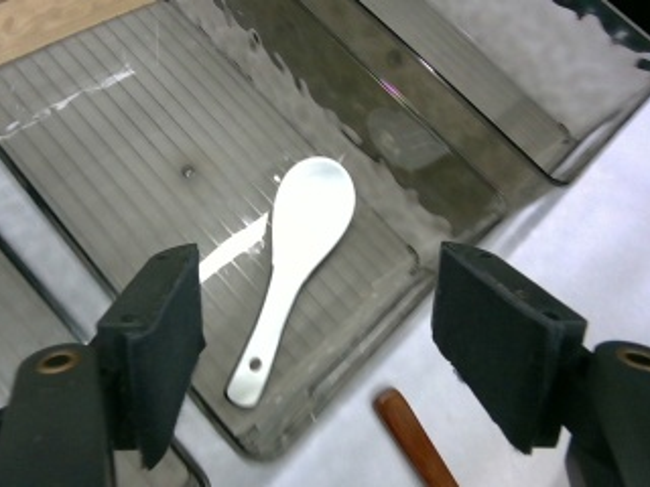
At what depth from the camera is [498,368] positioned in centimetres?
8.5

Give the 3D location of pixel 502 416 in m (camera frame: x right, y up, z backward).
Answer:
(0.033, -0.032, -0.084)

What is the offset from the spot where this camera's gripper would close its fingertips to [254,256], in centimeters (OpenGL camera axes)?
(-3.8, 0.0, -12.6)

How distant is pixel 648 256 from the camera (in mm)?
327

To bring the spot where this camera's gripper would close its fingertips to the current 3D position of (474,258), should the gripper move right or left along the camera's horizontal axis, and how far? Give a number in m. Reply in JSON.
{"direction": "right", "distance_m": 0.032}

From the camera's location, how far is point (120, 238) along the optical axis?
22.1 centimetres

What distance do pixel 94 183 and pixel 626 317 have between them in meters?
0.336

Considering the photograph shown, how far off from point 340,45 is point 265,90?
0.191 ft

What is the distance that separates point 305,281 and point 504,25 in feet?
0.818

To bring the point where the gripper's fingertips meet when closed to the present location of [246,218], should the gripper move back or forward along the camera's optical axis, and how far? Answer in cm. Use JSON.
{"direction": "forward", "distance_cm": 13.3}

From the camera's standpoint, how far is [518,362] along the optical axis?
0.079 metres

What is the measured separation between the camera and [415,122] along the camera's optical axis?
247 millimetres

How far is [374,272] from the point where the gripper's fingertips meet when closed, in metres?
0.147

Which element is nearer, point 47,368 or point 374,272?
point 47,368

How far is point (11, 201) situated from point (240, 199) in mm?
119

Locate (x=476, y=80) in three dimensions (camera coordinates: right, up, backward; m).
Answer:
(0.113, 0.124, -0.345)

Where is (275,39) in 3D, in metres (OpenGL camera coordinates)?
(-0.035, 0.140, -0.299)

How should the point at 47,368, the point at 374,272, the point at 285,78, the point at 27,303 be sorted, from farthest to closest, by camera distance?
the point at 285,78 → the point at 374,272 → the point at 27,303 → the point at 47,368

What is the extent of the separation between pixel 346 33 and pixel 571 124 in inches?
7.91

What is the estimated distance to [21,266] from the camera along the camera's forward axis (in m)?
0.201

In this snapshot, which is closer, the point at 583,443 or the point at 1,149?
the point at 583,443

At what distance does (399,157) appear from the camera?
0.271 metres

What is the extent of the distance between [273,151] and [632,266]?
0.257 m

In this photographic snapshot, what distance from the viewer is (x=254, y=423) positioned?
8.24 inches

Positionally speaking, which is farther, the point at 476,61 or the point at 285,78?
the point at 476,61

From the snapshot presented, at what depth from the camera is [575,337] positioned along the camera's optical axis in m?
0.072

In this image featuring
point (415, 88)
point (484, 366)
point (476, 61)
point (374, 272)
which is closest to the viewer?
point (484, 366)
